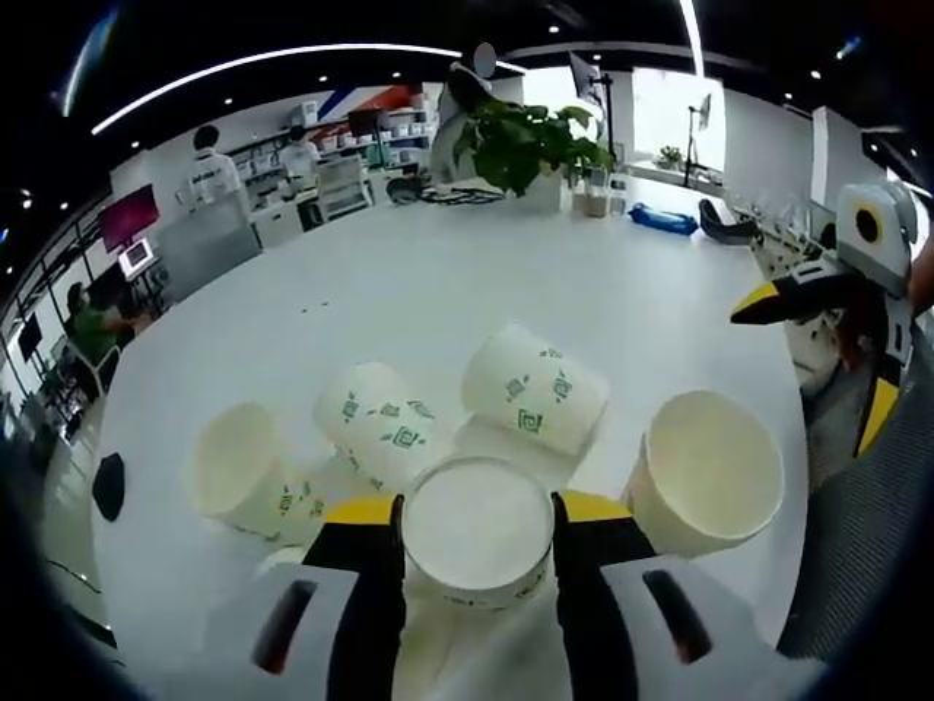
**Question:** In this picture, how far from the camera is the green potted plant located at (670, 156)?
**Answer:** Close to 2.823 m.

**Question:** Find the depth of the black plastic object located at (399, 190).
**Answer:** It's 0.915 m away.

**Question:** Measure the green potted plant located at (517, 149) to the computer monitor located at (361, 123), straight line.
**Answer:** Estimated: 3.719 m.

